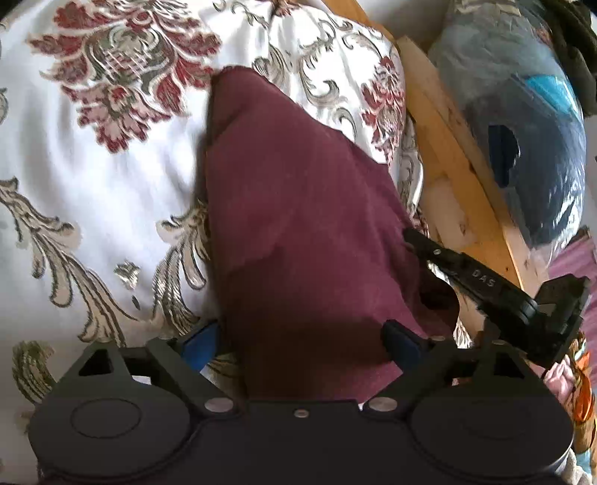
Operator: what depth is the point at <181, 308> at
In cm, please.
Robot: 14.3
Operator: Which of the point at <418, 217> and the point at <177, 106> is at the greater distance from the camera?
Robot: point at <418, 217>
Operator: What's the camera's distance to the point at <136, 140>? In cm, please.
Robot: 14.6
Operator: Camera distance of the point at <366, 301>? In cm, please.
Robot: 15.1
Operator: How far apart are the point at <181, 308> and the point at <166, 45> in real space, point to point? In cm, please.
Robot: 19.5
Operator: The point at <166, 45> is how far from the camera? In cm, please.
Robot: 14.9
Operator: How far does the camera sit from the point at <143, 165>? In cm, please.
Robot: 14.7
